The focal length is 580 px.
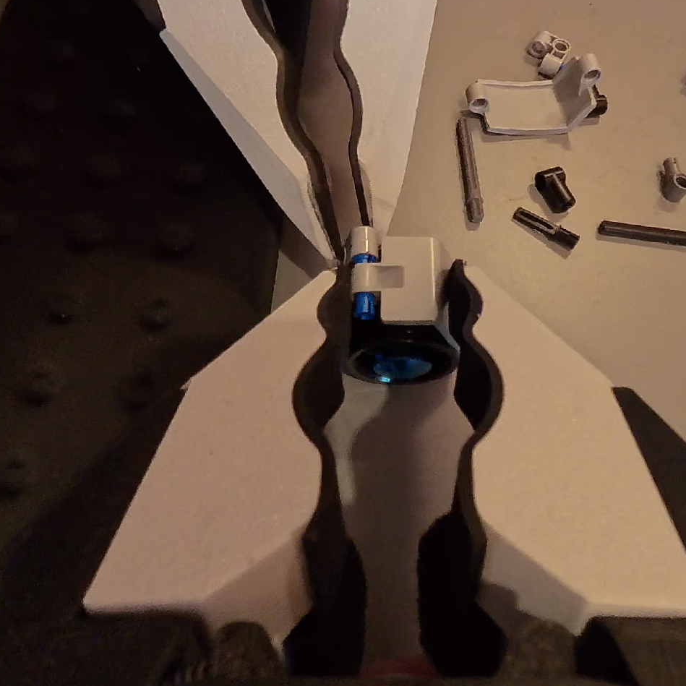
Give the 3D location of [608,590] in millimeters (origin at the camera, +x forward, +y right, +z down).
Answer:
(63, 30, 27)

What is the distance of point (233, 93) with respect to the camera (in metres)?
0.135

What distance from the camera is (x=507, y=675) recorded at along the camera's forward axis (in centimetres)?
5.6

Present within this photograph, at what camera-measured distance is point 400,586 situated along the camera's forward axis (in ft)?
0.494

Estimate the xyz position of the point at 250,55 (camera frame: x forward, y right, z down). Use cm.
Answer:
(13.1, -2.0, -6.5)

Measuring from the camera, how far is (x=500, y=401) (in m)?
0.089

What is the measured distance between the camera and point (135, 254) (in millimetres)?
164

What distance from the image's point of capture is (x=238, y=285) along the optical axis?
162mm

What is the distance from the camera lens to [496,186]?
20.0cm

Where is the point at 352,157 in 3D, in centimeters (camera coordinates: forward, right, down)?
(13.8, 0.3, -4.5)

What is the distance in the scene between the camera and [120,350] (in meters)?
0.153

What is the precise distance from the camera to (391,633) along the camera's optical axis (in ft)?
0.481
